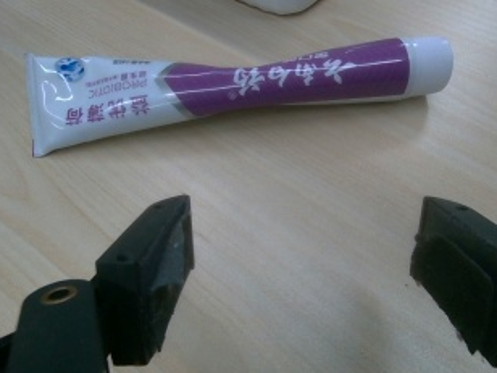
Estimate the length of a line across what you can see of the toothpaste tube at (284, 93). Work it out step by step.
Actual size ≈ 19.2 cm
Edge pixels: (30, 105), (445, 87)
Size in pixels = √((445 - 30)² + (105 - 87)²) = 415 px
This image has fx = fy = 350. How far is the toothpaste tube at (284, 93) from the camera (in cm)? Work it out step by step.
Distance = focal length · actual size / size in pixels = 350 · 19.2 / 415 = 16.2 cm
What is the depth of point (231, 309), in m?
0.127
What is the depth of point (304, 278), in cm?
13.4
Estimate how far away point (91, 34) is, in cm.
21.1
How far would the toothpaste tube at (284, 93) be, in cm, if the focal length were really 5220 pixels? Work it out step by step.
Distance = focal length · actual size / size in pixels = 5220 · 19.2 / 415 = 241.5 cm
